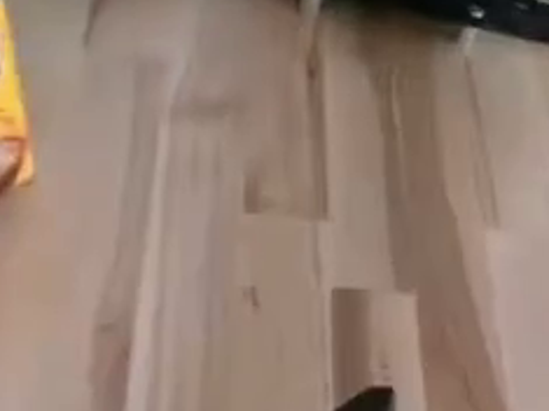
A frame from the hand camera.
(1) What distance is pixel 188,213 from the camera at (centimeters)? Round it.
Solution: Around 39 cm.
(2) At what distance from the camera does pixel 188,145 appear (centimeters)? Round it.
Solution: That's 42 cm.
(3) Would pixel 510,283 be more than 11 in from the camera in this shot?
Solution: yes
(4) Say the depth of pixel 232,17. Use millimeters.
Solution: 487 mm, roughly.
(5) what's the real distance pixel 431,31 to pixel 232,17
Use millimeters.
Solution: roughly 132 mm
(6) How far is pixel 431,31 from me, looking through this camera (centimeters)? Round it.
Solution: I'd say 52 cm.
